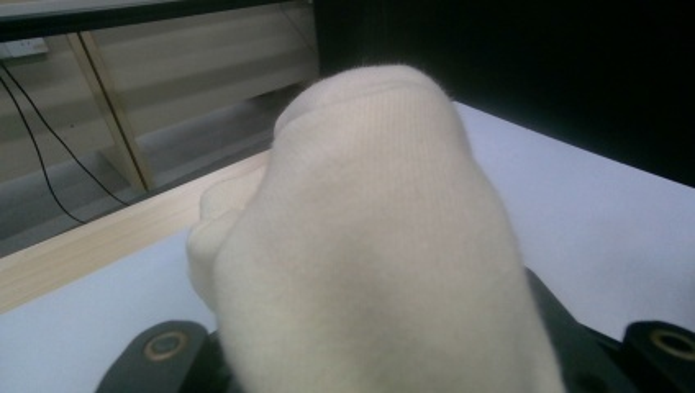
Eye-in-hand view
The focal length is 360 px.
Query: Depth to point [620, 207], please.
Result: 382 mm
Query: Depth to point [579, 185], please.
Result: 410 mm
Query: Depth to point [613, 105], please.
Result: 870 mm
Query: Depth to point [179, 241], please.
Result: 331 mm
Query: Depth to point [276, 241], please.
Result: 68 mm
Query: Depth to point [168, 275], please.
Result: 300 mm
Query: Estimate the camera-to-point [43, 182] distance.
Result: 1307 mm
